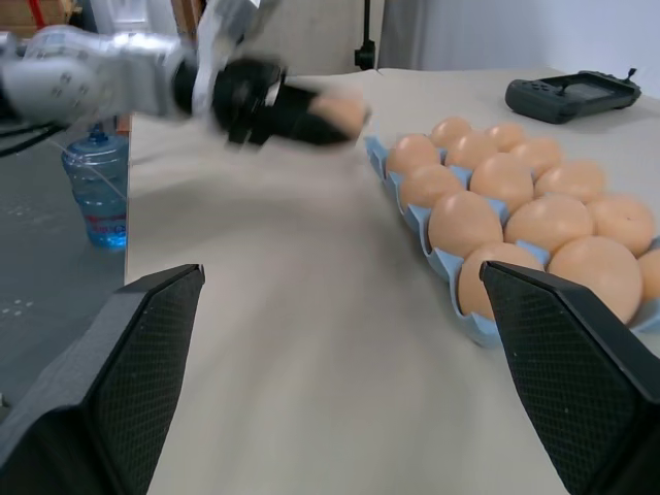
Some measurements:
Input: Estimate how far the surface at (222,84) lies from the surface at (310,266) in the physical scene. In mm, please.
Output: Estimated: 135 mm.
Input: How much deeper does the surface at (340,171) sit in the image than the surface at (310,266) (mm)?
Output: Something like 109 mm.
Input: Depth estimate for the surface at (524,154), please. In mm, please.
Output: 314 mm from the camera.
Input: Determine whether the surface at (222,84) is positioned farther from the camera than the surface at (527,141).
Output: No
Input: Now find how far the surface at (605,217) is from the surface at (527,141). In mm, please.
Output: Approximately 111 mm.
